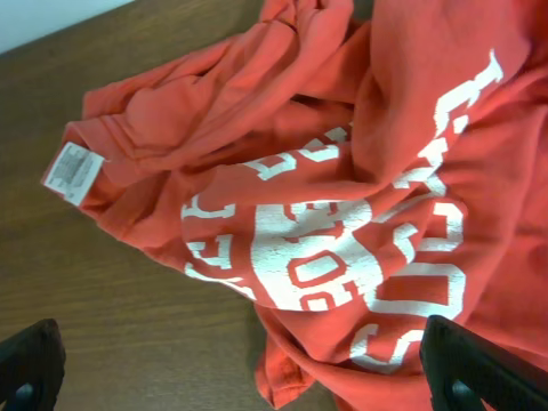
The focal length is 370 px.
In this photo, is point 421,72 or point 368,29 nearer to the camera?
point 421,72

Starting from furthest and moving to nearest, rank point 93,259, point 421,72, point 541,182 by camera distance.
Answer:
point 93,259, point 541,182, point 421,72

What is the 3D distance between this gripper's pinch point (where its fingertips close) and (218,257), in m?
0.10

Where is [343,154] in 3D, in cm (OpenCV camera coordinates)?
(3.7, -2.8, 20.5)

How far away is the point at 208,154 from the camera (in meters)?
0.22

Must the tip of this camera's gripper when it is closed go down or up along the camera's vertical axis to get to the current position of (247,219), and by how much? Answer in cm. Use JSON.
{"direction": "up", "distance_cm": 2.7}

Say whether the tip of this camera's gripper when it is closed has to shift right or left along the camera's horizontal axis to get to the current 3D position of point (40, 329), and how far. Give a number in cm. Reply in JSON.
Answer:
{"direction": "left", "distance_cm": 4.6}

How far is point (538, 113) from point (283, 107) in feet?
0.46

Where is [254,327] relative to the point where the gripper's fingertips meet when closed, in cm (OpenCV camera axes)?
(-0.4, 4.1, 13.3)

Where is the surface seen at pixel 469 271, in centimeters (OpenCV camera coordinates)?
(10.2, 3.4, 20.0)

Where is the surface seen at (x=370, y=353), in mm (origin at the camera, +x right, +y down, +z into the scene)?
(48, 75, 191)

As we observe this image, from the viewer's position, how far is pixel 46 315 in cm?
25.9

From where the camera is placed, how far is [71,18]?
0.28 metres

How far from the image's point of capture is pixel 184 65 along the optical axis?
0.825 ft

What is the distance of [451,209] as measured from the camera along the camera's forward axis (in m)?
0.21

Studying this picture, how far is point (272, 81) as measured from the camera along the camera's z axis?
217 millimetres

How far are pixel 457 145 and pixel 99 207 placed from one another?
225mm

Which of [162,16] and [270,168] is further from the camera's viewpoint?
[162,16]

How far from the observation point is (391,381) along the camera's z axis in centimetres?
18.6

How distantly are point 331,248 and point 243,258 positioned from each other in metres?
0.04

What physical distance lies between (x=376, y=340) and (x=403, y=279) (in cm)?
3.5

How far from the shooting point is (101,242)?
0.26 meters

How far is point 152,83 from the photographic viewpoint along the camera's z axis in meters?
0.26

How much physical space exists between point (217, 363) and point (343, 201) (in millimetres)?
129

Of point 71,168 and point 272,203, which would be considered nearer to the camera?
point 272,203

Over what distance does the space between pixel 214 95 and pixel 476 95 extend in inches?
5.74

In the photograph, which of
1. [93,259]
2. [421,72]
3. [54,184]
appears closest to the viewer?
[421,72]
